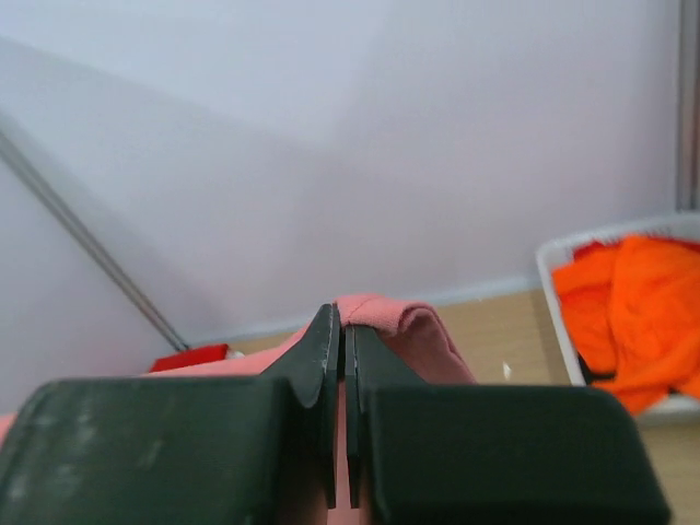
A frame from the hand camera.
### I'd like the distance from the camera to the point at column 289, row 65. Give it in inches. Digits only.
27.3

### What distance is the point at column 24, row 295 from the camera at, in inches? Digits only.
34.3

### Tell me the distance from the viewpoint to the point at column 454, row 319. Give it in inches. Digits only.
33.8

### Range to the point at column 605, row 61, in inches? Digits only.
24.2

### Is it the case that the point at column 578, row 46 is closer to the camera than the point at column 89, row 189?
yes

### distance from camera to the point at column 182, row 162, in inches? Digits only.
33.2

